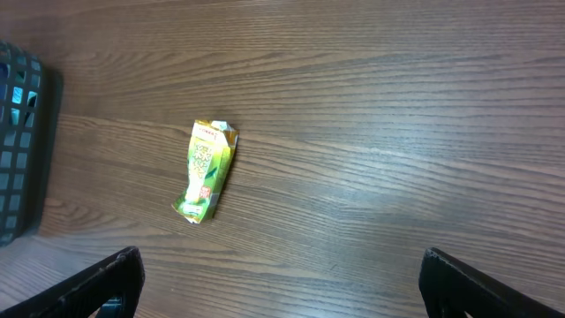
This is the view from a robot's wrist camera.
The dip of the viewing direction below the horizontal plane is 70°.
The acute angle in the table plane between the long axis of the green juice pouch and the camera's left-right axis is 77°.
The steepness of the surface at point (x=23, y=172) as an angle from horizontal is 73°.
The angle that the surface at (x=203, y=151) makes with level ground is 25°.
